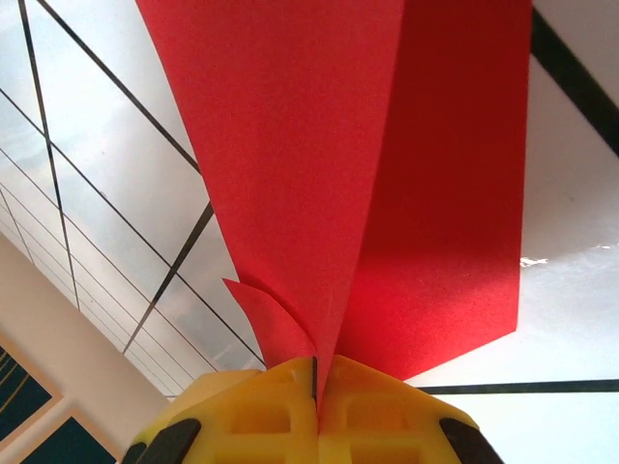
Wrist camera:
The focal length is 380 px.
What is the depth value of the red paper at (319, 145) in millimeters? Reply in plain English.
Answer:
Looks like 89 mm.
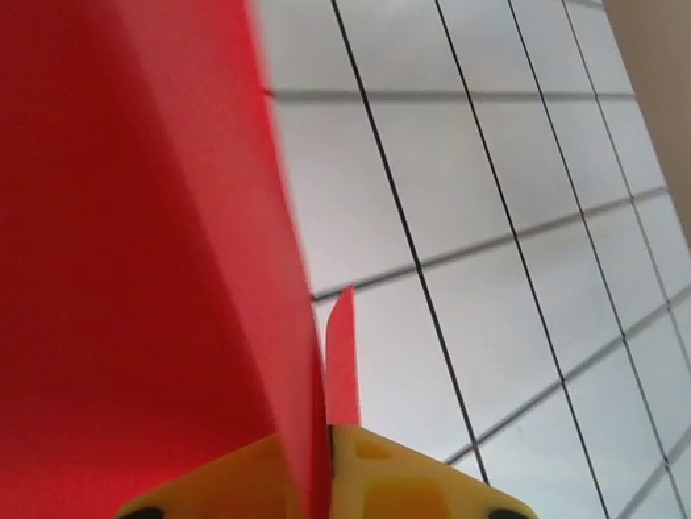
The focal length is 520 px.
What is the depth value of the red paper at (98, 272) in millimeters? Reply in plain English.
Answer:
Looks like 161 mm.
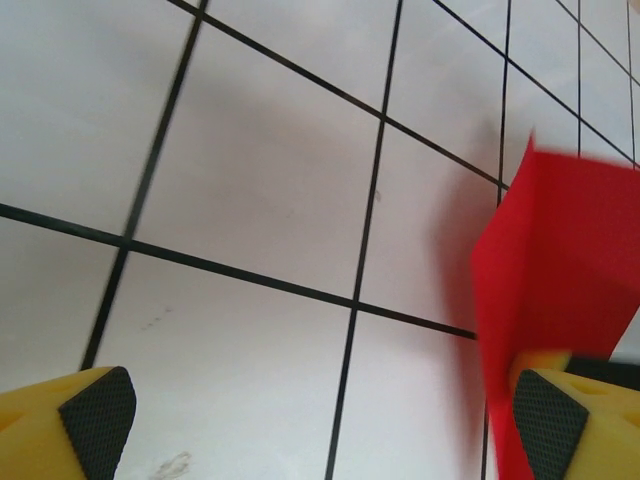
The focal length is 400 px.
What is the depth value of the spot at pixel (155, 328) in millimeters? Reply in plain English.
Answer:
Looks like 137 mm.
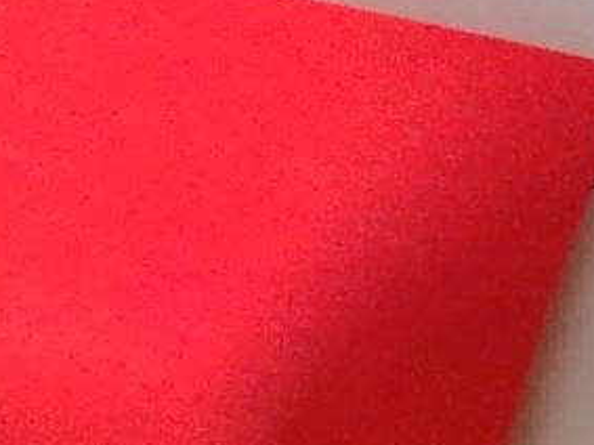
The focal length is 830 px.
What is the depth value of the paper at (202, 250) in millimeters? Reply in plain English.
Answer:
Looks like 98 mm.
